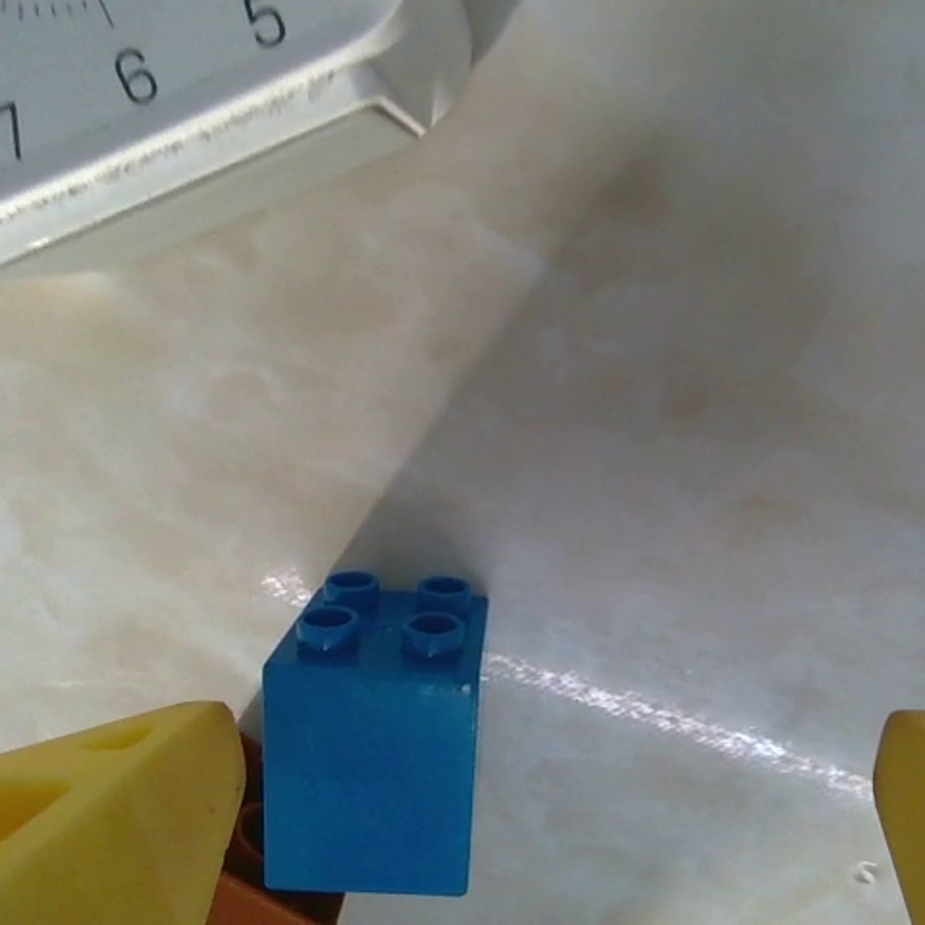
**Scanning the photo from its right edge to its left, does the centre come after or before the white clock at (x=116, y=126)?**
Before

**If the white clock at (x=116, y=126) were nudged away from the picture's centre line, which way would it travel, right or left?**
Left

